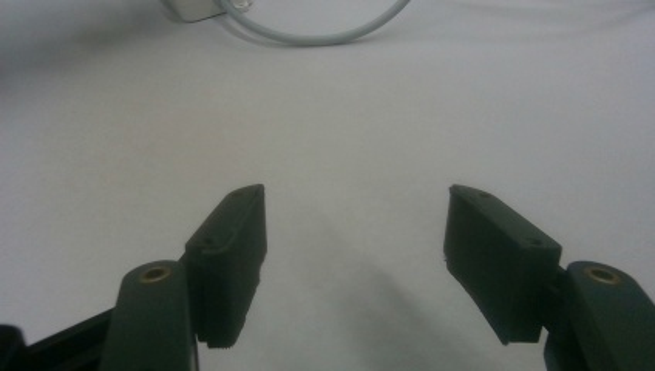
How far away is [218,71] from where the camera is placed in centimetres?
24.6

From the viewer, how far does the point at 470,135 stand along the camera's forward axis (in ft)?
0.627

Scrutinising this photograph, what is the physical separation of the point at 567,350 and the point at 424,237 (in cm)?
9.0

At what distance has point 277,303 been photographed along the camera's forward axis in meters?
0.135

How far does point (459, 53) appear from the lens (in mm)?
246

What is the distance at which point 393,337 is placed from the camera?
0.125 meters

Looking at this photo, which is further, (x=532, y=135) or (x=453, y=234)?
(x=532, y=135)

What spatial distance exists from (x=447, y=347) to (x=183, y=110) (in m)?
0.200

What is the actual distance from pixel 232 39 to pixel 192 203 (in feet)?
0.551

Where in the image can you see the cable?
[323,39]

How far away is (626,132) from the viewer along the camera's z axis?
0.187 metres

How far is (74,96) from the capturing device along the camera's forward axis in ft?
0.775

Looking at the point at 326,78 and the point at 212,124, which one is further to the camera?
the point at 326,78

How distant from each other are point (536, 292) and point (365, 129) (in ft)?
0.467

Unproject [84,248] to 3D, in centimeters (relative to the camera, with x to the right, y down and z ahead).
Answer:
(-11.4, 2.9, 15.6)

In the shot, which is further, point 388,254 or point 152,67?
point 152,67

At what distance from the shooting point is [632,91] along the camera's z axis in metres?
0.209

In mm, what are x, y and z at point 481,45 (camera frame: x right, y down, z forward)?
(116, -105, 252)
